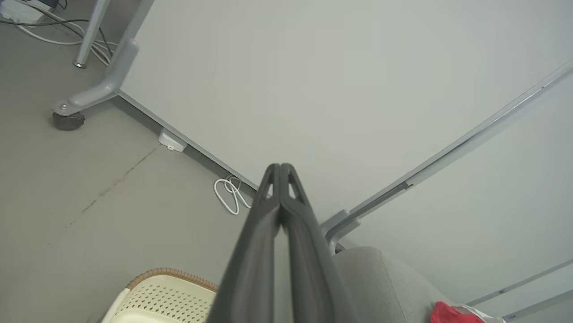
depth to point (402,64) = 25 in.
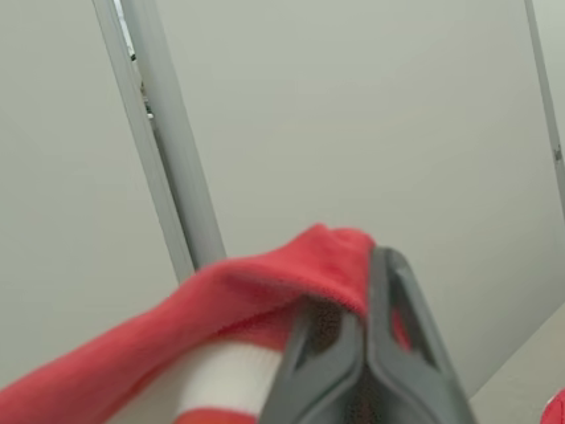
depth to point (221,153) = 32 in.
